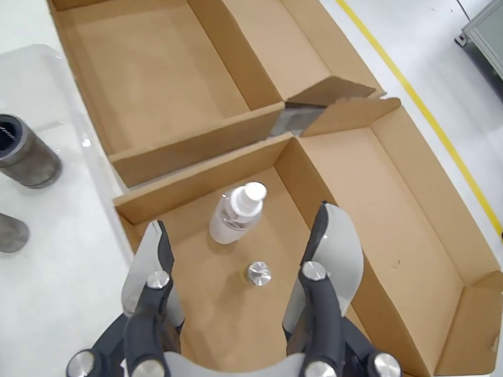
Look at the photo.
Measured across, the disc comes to 0.03 m.
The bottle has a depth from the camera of 0.18 m.
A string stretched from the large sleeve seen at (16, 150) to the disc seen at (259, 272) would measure 0.26 m.
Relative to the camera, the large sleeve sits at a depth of 0.20 m.
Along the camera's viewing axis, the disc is 0.24 m out.
